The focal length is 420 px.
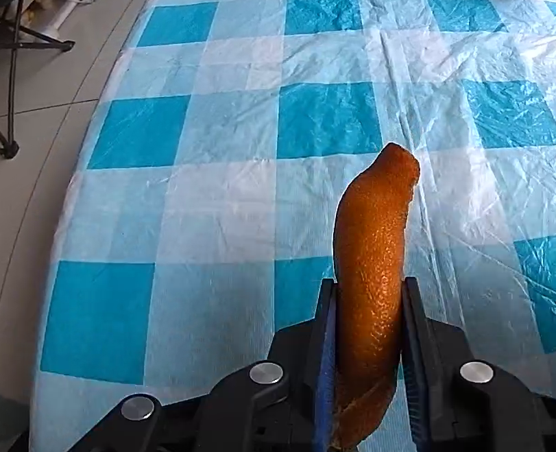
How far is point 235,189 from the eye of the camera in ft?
0.675

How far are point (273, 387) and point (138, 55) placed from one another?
26.7 cm

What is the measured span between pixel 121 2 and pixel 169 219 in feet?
4.340

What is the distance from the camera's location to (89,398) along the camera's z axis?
0.522 ft

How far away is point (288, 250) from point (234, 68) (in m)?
0.134

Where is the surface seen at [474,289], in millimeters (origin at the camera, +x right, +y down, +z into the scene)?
(81, 28, 163)

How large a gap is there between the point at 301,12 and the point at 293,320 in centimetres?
22.5

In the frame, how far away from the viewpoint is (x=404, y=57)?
24.4 cm

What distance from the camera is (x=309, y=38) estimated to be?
26.5 centimetres

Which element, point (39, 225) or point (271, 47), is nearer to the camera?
point (271, 47)

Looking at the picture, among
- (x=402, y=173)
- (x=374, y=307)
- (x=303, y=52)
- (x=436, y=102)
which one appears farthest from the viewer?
(x=303, y=52)

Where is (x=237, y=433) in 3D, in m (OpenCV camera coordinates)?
(-0.008, 0.036, 0.068)

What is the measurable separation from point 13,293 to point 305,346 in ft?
2.671

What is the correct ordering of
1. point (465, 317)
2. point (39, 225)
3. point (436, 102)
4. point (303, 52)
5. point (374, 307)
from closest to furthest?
point (374, 307) → point (465, 317) → point (436, 102) → point (303, 52) → point (39, 225)

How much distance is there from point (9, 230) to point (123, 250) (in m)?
0.776

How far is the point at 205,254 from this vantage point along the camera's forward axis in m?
0.189

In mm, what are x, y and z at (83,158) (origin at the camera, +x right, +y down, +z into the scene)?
(-116, -36, 230)

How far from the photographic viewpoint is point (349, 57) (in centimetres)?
24.8

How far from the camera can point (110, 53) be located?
3.421 ft

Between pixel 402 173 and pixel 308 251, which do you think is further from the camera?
pixel 308 251

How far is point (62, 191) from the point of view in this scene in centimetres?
81.2

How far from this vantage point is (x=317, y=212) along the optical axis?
7.59 inches

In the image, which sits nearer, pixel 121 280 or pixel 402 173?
pixel 402 173
